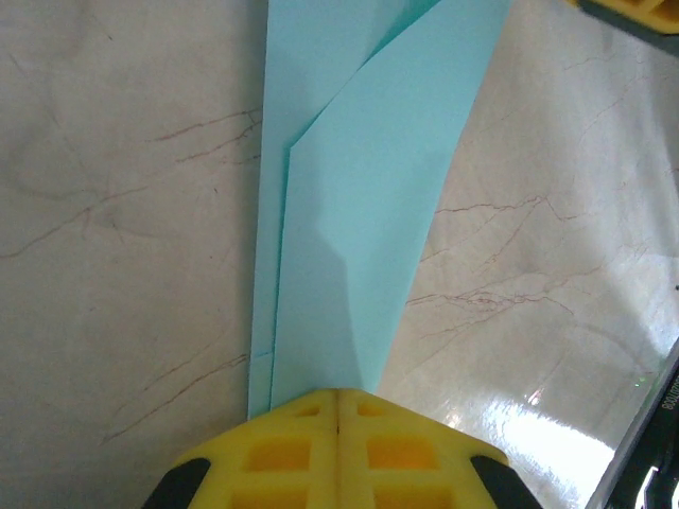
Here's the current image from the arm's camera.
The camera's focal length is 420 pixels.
Let me check the distance from point x=188, y=193 to point x=419, y=248. I need it in metres.
Answer:
0.060 m.
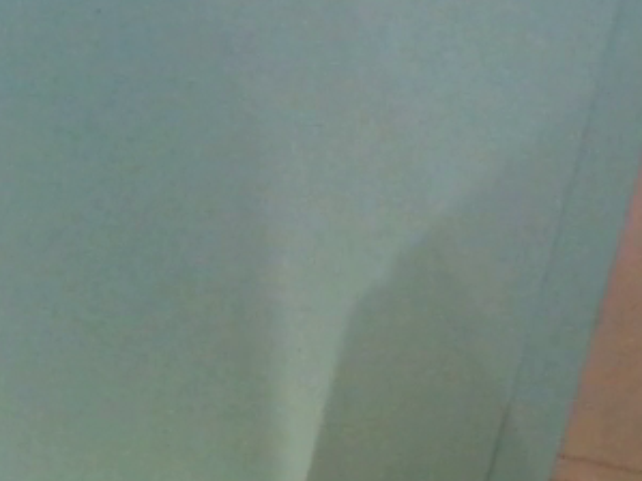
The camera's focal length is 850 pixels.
Let me check the distance from point x=174, y=254 to point x=462, y=209. I need it in metres.
Answer:
0.033 m.
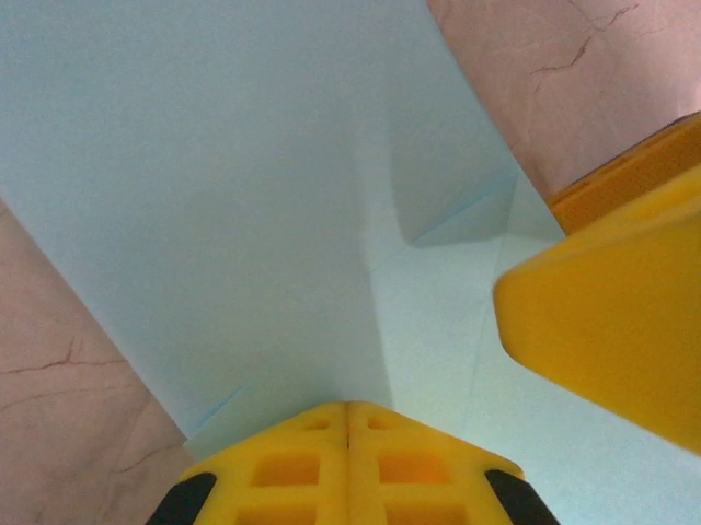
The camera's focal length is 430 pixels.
Let me check the distance from point x=524, y=149 to point x=115, y=292. I need it in metres.
Answer:
0.105 m.
